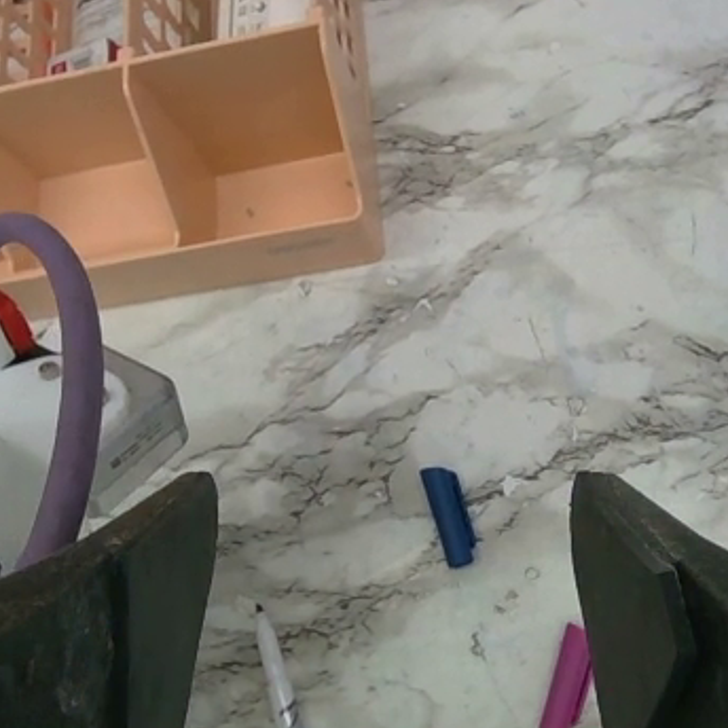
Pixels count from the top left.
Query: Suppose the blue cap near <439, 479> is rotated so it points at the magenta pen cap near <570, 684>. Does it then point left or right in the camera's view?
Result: right
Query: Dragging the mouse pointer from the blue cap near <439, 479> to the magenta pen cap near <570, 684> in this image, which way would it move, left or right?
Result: right
